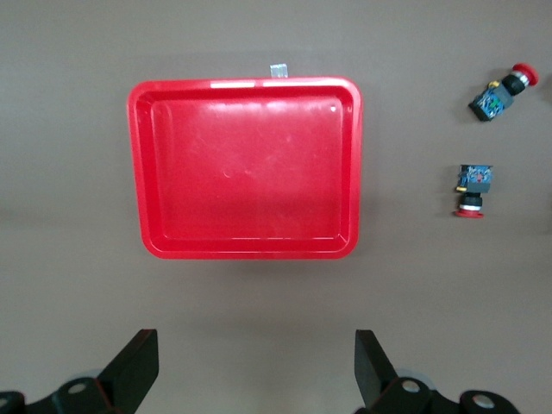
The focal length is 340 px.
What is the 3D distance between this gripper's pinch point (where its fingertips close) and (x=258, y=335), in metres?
0.440

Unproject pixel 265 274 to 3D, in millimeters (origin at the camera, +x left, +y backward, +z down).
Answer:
(22, -551, 105)

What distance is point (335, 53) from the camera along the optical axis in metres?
0.471

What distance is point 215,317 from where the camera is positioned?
1.879 feet

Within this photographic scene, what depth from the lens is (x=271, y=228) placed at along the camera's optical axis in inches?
20.93

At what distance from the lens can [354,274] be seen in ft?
1.785

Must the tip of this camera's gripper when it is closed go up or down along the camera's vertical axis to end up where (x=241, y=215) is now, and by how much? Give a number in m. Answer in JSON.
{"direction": "up", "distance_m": 0.055}

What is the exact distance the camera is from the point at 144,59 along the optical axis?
48.3cm

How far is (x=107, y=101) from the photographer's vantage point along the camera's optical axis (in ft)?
1.634

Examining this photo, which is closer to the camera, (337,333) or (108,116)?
(108,116)

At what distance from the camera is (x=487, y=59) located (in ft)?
1.527

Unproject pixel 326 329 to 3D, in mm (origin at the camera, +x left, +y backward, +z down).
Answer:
(-81, -569, 203)

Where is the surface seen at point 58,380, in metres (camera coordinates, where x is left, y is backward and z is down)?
(0.409, -0.615, 0.315)

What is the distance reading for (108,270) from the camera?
56.0 cm

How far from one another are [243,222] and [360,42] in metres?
0.313

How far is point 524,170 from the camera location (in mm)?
497

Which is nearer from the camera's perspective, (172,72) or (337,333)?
(172,72)

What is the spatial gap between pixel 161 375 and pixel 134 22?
22.94 inches

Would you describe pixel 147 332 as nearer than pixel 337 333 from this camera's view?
Yes

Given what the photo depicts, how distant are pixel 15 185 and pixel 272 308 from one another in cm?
46.4

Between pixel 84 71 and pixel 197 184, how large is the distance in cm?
23.2

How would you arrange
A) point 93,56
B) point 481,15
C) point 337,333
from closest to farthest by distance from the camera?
point 481,15
point 93,56
point 337,333

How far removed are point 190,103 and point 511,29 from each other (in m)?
0.462

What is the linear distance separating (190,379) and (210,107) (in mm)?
475

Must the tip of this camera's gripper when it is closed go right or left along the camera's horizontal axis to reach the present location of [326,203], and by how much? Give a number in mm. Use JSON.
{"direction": "right", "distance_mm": 84}

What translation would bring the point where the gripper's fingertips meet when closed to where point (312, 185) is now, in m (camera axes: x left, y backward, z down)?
(-0.062, -0.349, -0.100)

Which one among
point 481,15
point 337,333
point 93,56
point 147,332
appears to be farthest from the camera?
point 337,333
